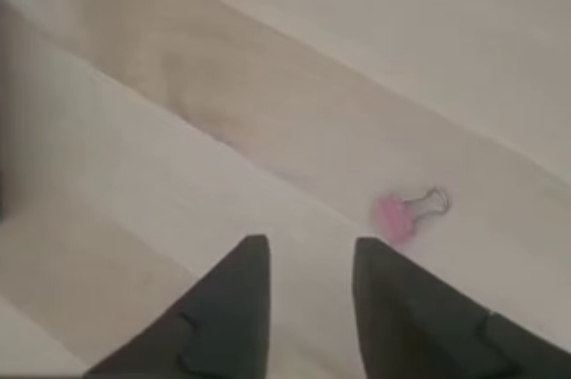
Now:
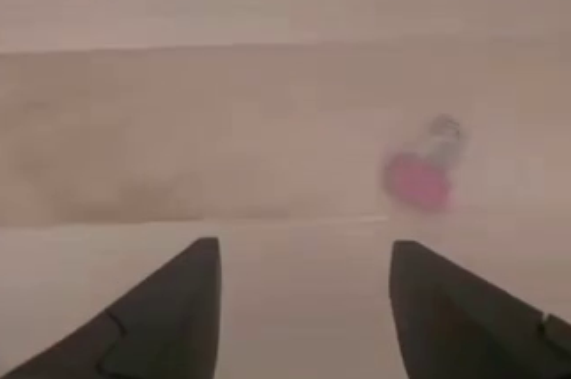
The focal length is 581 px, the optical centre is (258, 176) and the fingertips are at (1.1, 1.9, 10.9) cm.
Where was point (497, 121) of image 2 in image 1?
[474, 213]
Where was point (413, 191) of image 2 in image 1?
[388, 223]
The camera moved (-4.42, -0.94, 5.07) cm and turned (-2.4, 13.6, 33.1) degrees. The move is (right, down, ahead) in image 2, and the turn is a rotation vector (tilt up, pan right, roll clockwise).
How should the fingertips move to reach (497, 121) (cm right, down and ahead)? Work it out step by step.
Match in image 1: (474, 213)
Lens distortion: small
Corrected for the turn = (474, 213) rotated by (2.4, -13.6, -33.1) degrees = (314, 109)
Parallax in x = 314 − 497 = -183 px
Pixels from centre = 314 − 258 = 56 px
Depth = (focal length × move right − pixels from centre × move ahead) ÷ parallax = (581 × (-4.42) − 56 × 5.07) ÷ (-183) = (-2568.02 − 283.92) ÷ (-183) = -2851.94 ÷ (-183) = 15.6 cm
Right of the camera = (x − centre x) × depth ÷ focal length = (497 − 258) × 15.6 ÷ 581 = 6.4 cm
Down from the camera = (y − centre y) × depth ÷ focal length = (121 − 176) × 15.6 ÷ 581 = -1.5 cm
Offset = (right, down, depth) − fingertips = (6.4, -1.5, 15.6) − (1.1, 1.9, 10.9) = (5.3, -3.4, 4.7) cm
Would closing now pinch that exact spot? no
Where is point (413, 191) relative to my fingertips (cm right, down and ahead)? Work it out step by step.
Match in image 1: (388, 223)
Lens distortion: small
Corrected for the turn = (388, 223) rotated by (2.4, -13.6, -33.1) degrees = (253, 161)
Parallax in x = 253 − 413 = -160 px
Pixels from centre = 253 − 258 = -5 px
Depth = (focal length × move right − pixels from centre × move ahead) ÷ parallax = (581 × (-4.42) − (-5) × 5.07) ÷ (-160) = (-2568.02 − (-25.35)) ÷ (-160) = -2542.67 ÷ (-160) = 15.9 cm
Right of the camera = (x − centre x) × depth ÷ focal length = (413 − 258) × 15.9 ÷ 581 = 4.2 cm
Down from the camera = (y − centre y) × depth ÷ focal length = (191 − 176) × 15.9 ÷ 581 = 0.4 cm
Offset = (right, down, depth) − fingertips = (4.2, 0.4, 15.9) − (1.1, 1.9, 10.9) = (3.1, -1.5, 5.0) cm
Would closing now pinch that exact spot? no
